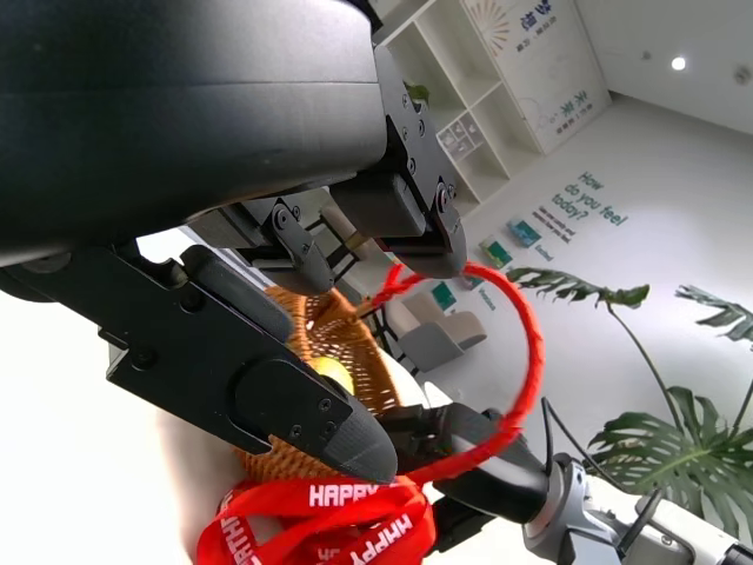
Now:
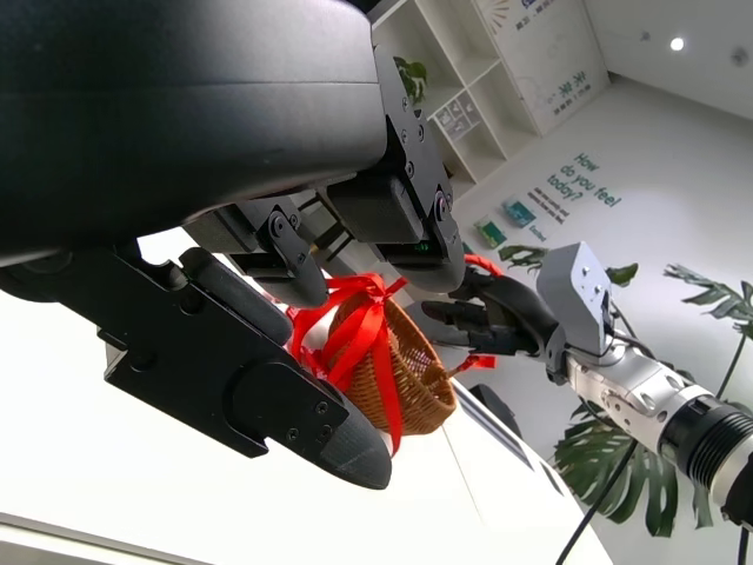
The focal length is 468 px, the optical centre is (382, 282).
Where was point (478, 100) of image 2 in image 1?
[480, 121]
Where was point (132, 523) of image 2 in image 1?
out of view
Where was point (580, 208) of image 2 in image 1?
[586, 227]
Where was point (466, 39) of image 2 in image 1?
[467, 61]
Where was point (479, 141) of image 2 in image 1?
[482, 161]
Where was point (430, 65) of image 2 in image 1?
[431, 87]
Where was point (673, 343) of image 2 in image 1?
[688, 366]
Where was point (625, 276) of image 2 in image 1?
[636, 297]
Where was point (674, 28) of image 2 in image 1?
[676, 48]
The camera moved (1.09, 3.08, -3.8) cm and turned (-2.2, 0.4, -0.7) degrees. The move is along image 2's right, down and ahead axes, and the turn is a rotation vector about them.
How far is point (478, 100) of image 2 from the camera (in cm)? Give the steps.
In image 1: (480, 121)
Lens distortion: small
Corrected for the turn = (480, 121) rotated by (2.2, -0.4, 0.7) degrees = (480, 102)
Shift in x = 480 - 478 = 2 px, too small to triangulate
Depth by eye ≈ 410.6 cm
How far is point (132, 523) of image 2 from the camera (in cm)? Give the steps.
In image 1: out of view, so can't triangulate
Depth by eye ≈ 22.7 cm
